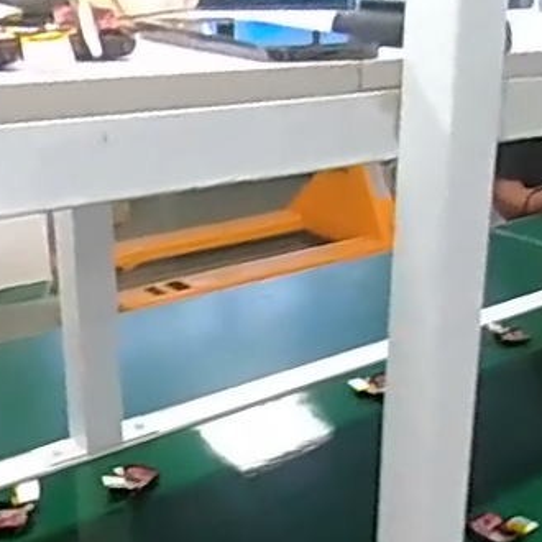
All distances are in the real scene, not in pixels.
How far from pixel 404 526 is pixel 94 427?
1.348 feet

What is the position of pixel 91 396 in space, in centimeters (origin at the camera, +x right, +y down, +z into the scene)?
(-16.8, 11.9, 91.5)

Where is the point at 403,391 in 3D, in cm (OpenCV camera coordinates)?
(8.0, 7.3, 57.2)

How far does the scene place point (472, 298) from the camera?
54.5 cm

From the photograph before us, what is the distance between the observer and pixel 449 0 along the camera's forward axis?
49.4 cm

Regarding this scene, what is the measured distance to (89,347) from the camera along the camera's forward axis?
0.91 metres

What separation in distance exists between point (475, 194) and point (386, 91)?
7.4cm

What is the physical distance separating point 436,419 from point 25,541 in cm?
42.0

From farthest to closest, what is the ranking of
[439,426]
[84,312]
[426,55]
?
[84,312] > [439,426] > [426,55]

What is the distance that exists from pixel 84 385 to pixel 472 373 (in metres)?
0.47

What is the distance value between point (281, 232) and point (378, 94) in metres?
1.39

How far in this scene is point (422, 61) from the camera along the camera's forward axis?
513mm

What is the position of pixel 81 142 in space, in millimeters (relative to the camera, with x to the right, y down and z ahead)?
(-85, -58, 445)

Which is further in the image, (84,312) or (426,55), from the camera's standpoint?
(84,312)

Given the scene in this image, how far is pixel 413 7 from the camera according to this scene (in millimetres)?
512

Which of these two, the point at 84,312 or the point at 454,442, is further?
the point at 84,312

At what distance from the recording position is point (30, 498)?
84.0cm

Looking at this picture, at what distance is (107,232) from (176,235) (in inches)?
45.77

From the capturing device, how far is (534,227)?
1.78 metres

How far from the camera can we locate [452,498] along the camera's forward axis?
58.7 centimetres

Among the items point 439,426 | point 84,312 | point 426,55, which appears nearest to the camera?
point 426,55

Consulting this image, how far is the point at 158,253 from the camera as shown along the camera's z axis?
2103 millimetres
